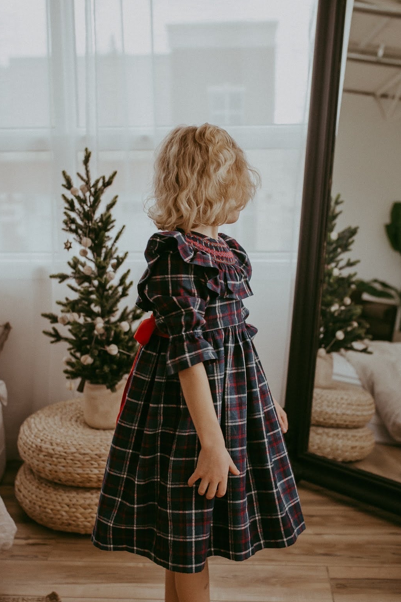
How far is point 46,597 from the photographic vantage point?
1489 millimetres

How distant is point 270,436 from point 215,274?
0.38m

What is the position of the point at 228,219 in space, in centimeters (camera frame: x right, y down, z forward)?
(6, -17, 119)

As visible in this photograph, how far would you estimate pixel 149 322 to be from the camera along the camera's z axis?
1.17 metres

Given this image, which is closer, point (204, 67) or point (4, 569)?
point (4, 569)

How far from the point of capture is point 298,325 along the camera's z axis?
2.06 meters

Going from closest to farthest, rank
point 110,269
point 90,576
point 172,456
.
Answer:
point 172,456, point 90,576, point 110,269

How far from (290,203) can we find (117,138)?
699 millimetres

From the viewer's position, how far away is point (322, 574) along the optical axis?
5.29 ft

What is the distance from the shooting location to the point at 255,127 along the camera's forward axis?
6.93ft

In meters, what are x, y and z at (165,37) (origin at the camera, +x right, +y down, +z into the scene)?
(-0.13, -0.96, 2.06)

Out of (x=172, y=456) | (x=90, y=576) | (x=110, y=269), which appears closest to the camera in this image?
(x=172, y=456)

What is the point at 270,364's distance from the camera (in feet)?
7.29

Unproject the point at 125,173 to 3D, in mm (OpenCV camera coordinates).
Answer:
(-283, -483, 2118)

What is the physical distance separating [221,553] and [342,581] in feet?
2.05

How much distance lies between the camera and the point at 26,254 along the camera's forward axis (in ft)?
7.24

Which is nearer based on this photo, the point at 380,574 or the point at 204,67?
the point at 380,574

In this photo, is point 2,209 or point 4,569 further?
point 2,209

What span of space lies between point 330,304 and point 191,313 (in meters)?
1.08

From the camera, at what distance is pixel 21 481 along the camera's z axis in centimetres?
187

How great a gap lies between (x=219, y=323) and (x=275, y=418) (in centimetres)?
27

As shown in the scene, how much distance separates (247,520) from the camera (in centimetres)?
114

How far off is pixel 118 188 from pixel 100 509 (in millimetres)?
1301
